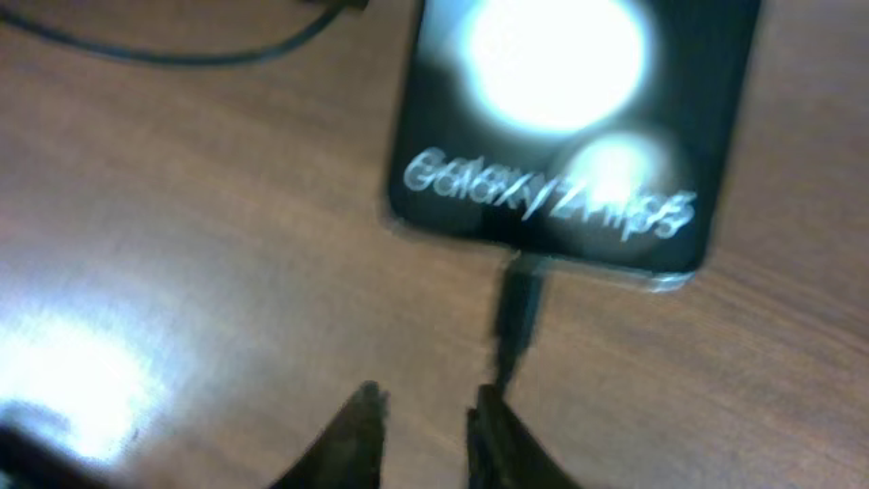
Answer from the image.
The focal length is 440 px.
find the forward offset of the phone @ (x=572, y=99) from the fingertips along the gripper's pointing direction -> Around 24 mm
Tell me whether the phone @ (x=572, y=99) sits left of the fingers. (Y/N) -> N
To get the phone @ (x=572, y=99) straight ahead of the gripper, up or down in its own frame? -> Up
